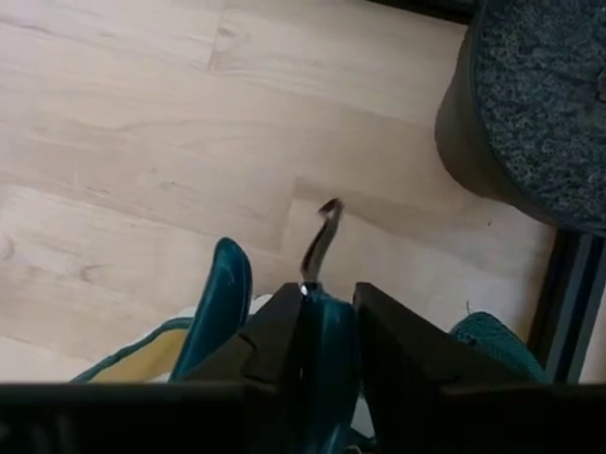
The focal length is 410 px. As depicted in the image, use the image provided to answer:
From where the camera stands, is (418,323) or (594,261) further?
(594,261)

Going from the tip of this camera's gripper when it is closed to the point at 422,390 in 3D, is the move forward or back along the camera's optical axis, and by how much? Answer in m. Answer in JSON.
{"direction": "back", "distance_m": 0.046}

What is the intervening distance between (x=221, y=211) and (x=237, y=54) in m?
0.094

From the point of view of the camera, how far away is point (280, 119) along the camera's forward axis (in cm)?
24.1

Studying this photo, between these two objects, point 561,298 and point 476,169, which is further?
point 561,298

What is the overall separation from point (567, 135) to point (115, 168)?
229mm

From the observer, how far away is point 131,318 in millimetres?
244

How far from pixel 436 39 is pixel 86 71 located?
210 mm

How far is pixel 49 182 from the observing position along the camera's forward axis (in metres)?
0.243

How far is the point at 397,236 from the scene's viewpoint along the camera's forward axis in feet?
0.791

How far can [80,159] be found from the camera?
24.3 centimetres

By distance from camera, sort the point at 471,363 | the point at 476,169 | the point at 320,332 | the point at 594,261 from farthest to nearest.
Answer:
1. the point at 594,261
2. the point at 476,169
3. the point at 320,332
4. the point at 471,363

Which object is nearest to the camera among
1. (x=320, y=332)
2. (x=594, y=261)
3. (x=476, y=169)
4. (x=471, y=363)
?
(x=471, y=363)

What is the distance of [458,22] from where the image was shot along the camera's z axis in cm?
23.7

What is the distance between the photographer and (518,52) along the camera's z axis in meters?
0.149

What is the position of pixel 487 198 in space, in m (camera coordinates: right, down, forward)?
(0.101, -0.016, 0.228)

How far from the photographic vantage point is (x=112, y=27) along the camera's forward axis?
24.1 centimetres

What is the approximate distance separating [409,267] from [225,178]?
121mm

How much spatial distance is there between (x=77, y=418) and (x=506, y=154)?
0.153 meters

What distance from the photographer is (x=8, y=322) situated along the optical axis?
9.62 inches

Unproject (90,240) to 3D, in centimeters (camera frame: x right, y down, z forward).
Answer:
(-13.1, 0.8, 24.3)

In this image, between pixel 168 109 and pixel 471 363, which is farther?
pixel 168 109

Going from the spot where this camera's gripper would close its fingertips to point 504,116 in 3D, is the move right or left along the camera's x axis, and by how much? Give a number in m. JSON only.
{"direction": "right", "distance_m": 0.066}

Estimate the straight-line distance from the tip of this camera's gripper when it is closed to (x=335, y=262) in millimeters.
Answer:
133

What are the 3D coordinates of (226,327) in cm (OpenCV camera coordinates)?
(-2.0, 2.6, 10.6)

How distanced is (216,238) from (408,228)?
0.113 m

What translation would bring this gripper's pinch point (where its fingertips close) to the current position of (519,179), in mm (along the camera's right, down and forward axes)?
(71, -36, 39)
